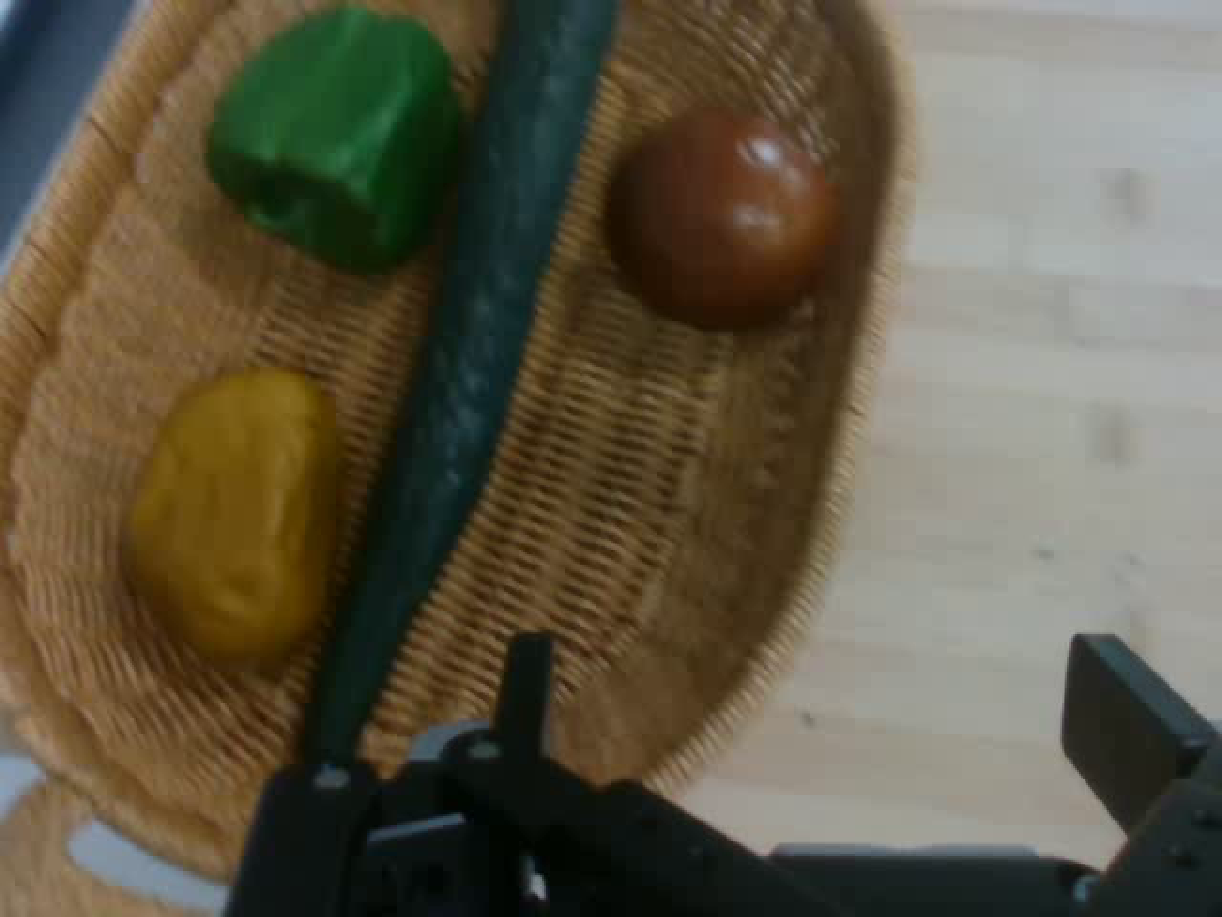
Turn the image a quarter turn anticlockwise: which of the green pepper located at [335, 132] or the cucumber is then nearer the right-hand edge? the cucumber
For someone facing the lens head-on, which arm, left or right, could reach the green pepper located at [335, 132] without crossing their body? right
